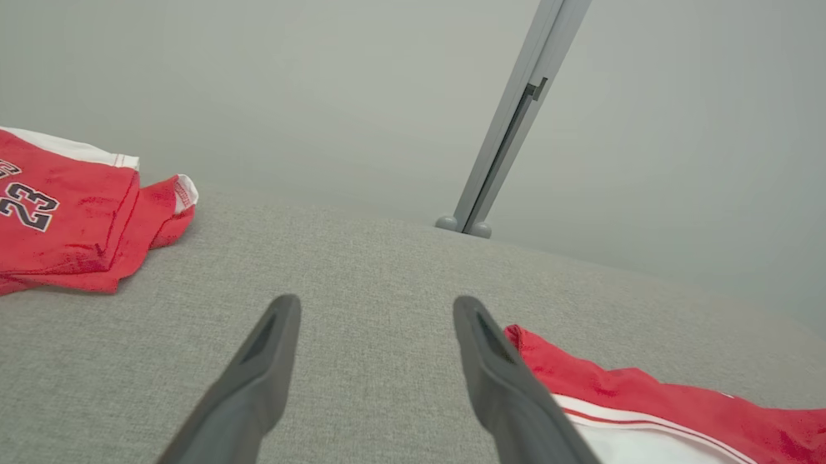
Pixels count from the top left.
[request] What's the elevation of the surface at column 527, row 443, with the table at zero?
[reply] Its height is 15.5 cm.
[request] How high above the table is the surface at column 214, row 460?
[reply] Its height is 14.6 cm.
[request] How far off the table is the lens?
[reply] The camera is at 21.2 cm.
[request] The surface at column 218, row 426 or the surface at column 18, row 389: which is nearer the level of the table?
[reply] The surface at column 18, row 389 is lower.
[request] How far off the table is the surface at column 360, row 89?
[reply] It's 3.5 cm up.
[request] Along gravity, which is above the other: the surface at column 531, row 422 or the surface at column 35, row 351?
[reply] The surface at column 531, row 422 is higher.
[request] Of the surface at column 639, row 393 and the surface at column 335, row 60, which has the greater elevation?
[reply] It's the surface at column 335, row 60.
